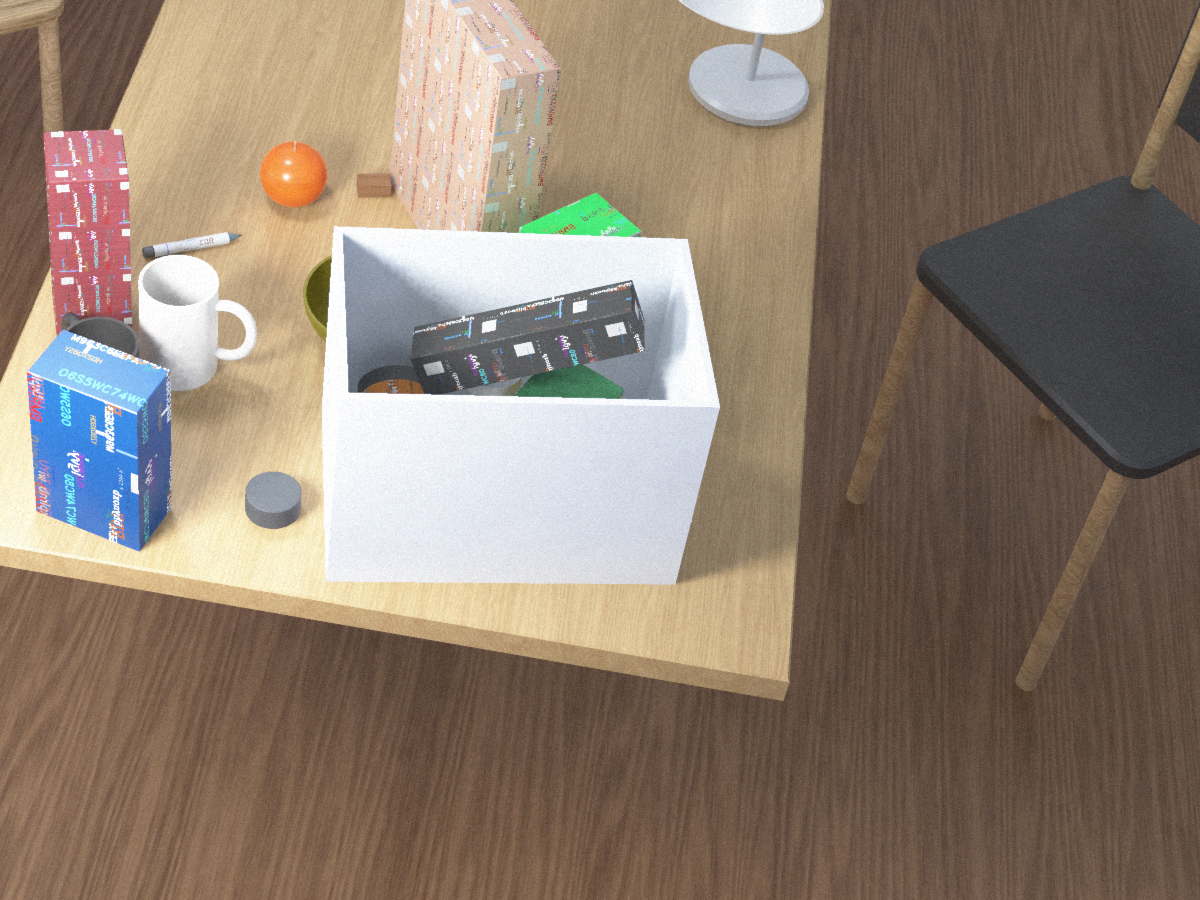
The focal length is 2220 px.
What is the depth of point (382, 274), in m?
1.880
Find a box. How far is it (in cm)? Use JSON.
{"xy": [472, 116], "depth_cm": 199.0}
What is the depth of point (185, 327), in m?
1.940
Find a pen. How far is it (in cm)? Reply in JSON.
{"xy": [188, 244], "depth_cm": 211.5}
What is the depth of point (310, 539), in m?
1.897
